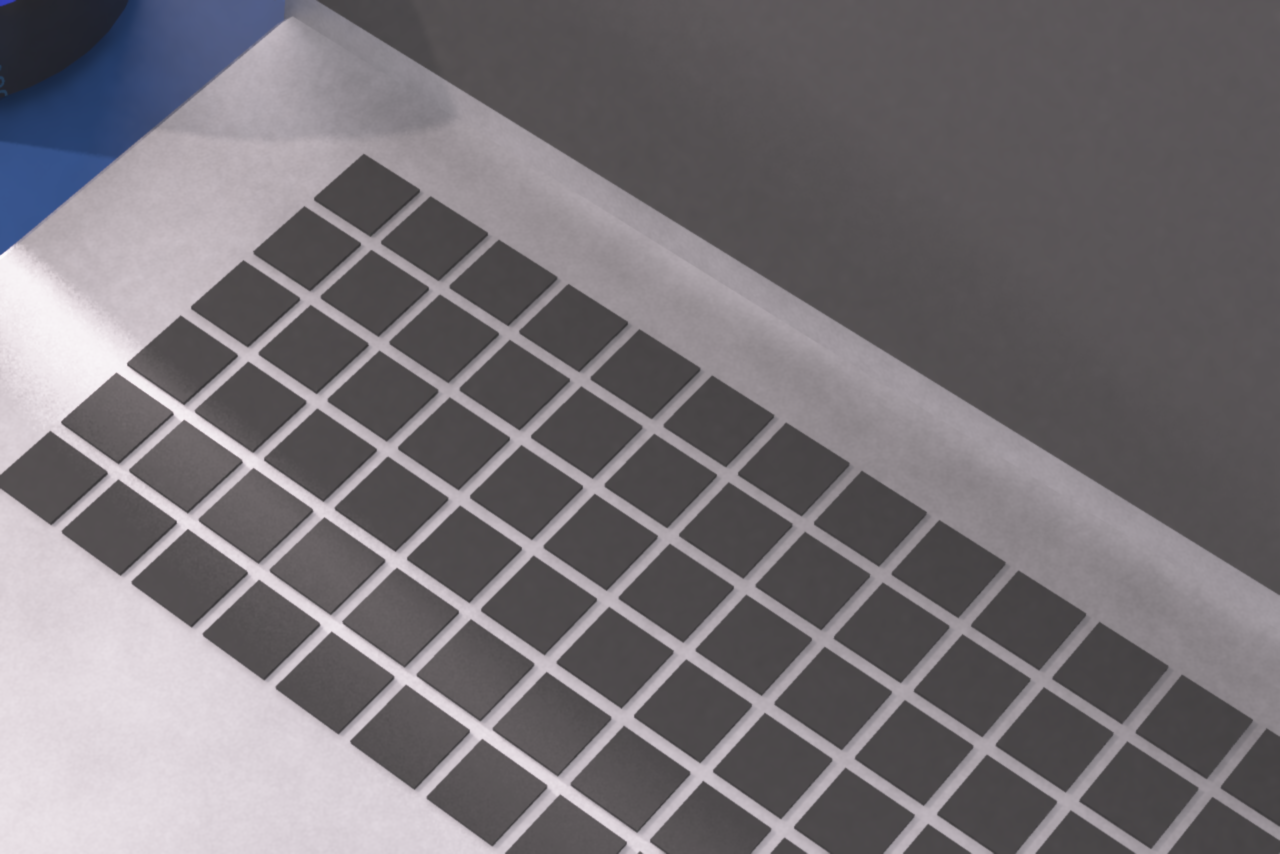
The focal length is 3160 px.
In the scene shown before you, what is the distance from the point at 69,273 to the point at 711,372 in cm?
13.6

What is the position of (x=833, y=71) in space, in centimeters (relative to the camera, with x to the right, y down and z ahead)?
(3.7, -6.9, 61.0)

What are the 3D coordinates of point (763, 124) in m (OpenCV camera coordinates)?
(0.025, -0.060, 0.630)

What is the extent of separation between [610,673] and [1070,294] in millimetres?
114

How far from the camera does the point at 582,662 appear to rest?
60.6cm

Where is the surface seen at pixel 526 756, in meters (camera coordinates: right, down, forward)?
(-0.021, 0.062, 0.595)

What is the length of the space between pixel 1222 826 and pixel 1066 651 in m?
0.046

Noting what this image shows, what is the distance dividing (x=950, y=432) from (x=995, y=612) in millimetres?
44

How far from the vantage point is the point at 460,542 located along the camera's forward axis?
2.042 ft

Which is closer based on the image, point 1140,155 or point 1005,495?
point 1140,155

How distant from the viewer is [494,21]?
0.664 meters

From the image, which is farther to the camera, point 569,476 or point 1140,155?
point 569,476

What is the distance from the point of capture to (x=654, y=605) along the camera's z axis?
2.014ft

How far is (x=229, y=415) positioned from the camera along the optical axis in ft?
2.100

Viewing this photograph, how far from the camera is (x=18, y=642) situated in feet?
1.997

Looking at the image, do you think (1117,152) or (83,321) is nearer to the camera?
(1117,152)

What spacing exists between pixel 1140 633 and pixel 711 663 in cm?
8.3

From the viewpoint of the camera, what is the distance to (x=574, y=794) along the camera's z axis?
1.937 ft

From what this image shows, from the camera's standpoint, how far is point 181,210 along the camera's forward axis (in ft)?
2.208

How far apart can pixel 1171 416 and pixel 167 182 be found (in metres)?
0.222

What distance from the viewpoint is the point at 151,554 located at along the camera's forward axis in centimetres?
62.1
